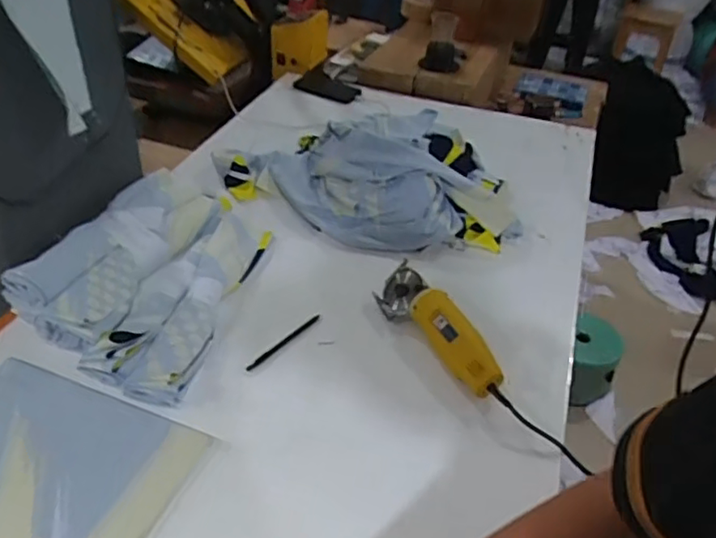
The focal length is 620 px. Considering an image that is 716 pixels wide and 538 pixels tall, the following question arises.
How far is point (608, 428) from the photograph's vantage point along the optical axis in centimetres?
167.5

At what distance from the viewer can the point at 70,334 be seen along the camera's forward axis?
2.733 feet

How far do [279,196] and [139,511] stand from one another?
2.080 feet

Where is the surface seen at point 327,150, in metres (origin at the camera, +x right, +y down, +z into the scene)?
(-0.054, -0.211, 1.103)

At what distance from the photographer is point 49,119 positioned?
850mm

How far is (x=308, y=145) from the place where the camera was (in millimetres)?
1328

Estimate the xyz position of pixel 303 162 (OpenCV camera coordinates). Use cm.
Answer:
(-10.3, -20.0, 116.3)

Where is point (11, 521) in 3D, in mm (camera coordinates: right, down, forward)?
(-361, 263, 645)

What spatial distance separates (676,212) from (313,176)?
1877 mm

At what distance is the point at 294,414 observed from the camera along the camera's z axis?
2.563ft

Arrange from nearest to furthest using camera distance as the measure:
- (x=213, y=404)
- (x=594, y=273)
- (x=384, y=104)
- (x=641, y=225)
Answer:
(x=213, y=404)
(x=384, y=104)
(x=594, y=273)
(x=641, y=225)

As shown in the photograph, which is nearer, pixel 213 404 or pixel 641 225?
pixel 213 404

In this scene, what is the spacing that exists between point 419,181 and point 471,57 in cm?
71.5

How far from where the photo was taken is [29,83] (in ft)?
2.684

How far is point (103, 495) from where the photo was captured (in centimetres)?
68.7

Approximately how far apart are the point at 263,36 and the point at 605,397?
4.554ft

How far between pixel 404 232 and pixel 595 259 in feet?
4.417

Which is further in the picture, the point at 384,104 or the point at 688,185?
the point at 688,185

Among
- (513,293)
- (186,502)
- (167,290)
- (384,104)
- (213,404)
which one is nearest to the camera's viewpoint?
(186,502)

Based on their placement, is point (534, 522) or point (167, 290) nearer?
point (534, 522)

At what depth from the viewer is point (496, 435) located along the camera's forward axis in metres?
0.747

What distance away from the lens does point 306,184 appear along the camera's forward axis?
1152 mm

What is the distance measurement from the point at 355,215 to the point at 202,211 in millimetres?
272
